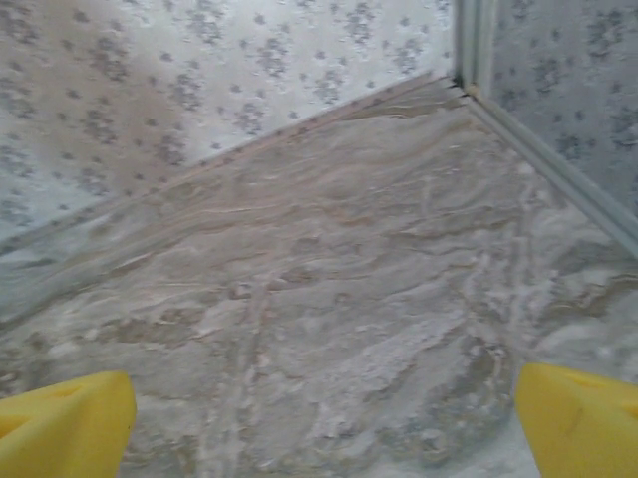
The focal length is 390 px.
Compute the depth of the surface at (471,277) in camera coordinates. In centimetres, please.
approximately 33.7 cm
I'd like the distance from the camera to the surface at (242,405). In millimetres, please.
approximately 317 mm
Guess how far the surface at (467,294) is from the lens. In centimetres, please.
approximately 32.8 cm
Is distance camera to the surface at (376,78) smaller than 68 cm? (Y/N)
Y
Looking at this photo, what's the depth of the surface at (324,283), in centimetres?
approximately 37.2 cm
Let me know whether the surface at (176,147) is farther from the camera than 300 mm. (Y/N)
Y
